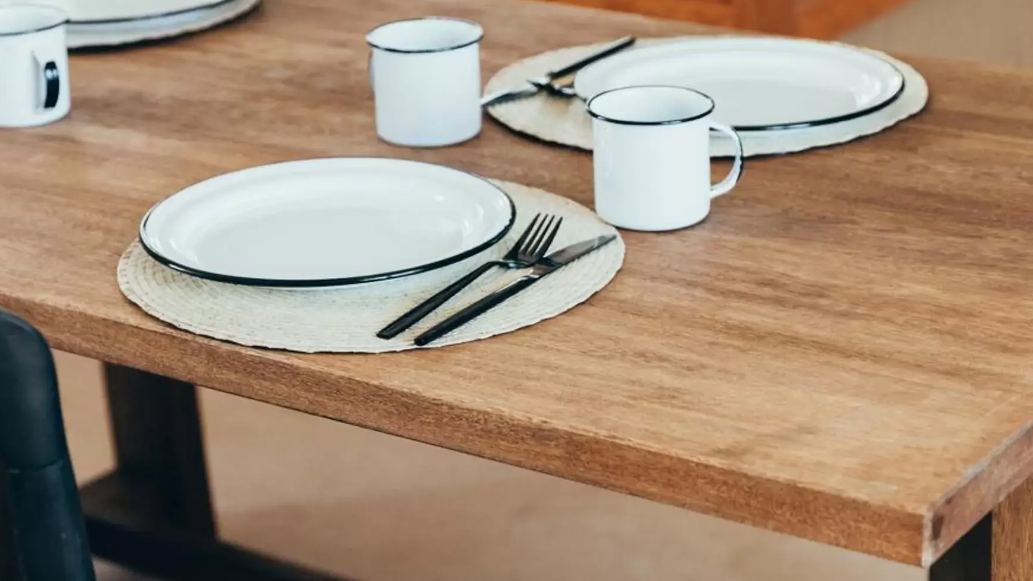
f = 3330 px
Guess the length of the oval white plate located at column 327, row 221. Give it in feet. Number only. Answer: 0.9
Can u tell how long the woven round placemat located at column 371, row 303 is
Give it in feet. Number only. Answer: 1.1
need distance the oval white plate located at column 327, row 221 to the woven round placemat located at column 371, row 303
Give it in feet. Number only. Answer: 0.4
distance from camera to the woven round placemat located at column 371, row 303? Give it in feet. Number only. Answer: 7.7
